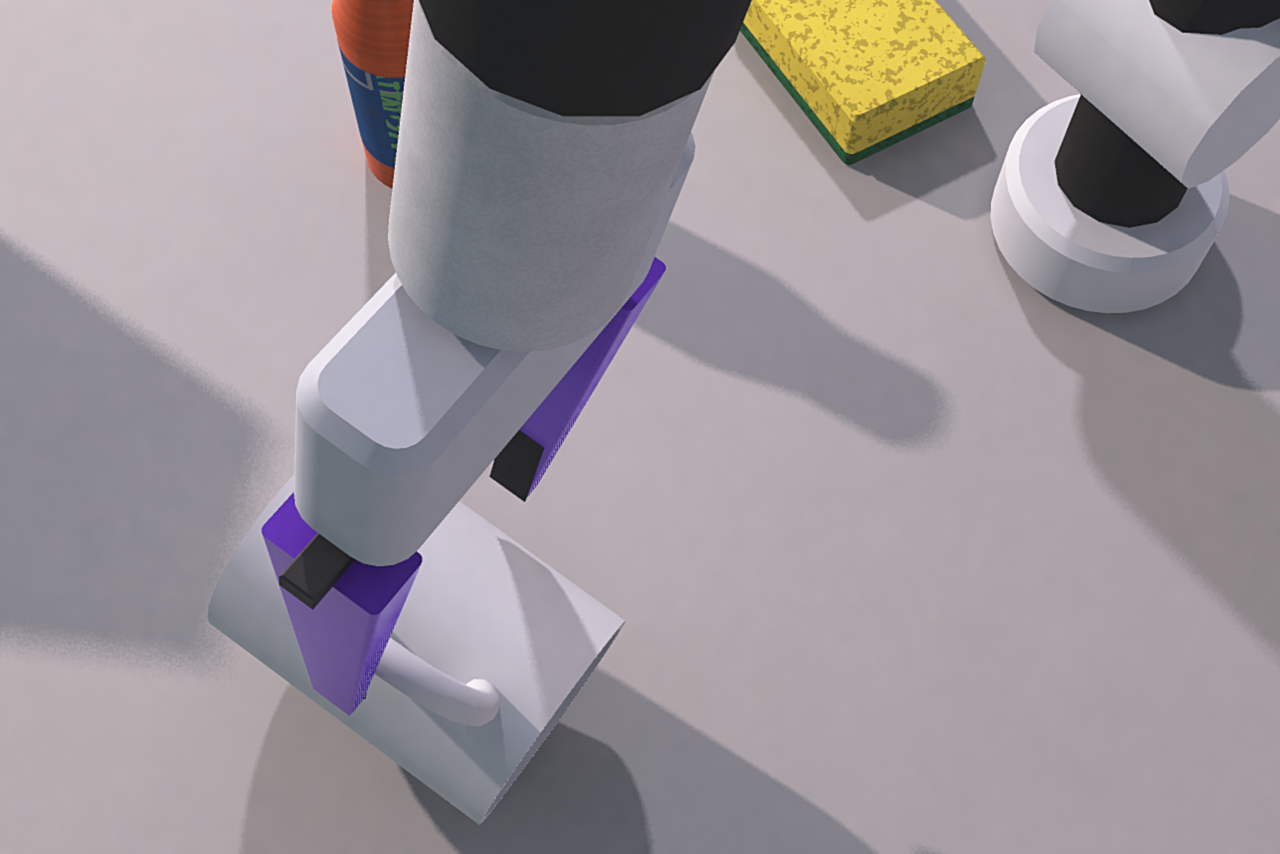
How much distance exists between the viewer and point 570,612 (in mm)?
454

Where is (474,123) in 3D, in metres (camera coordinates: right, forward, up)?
(-0.024, 0.224, 0.043)

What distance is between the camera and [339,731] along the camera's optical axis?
512 mm

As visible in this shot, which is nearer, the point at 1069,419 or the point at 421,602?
the point at 421,602

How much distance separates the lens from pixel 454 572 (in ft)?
1.465

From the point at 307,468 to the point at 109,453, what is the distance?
0.989 feet

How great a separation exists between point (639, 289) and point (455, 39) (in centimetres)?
15.0

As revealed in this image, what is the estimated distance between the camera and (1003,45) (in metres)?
0.648

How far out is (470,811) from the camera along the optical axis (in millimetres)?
452

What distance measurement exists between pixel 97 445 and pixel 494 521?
0.478 ft

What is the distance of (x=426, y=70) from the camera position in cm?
22.7

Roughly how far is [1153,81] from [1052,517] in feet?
0.500

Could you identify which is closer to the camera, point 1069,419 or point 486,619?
point 486,619

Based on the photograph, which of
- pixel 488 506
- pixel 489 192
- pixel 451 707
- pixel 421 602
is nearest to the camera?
pixel 489 192

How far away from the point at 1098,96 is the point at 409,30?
231mm

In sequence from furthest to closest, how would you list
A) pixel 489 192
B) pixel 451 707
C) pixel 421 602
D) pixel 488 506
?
pixel 488 506 → pixel 421 602 → pixel 451 707 → pixel 489 192

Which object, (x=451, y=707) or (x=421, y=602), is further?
(x=421, y=602)

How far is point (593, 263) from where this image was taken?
0.835ft

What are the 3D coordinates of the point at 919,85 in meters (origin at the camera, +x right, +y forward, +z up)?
(0.107, 0.600, 0.131)

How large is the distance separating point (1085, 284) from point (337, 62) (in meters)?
0.310

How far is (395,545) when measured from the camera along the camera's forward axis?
0.978 feet

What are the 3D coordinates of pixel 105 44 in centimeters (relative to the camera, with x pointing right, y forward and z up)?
(-22.0, 64.5, 15.7)

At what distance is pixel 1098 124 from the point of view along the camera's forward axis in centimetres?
53.2
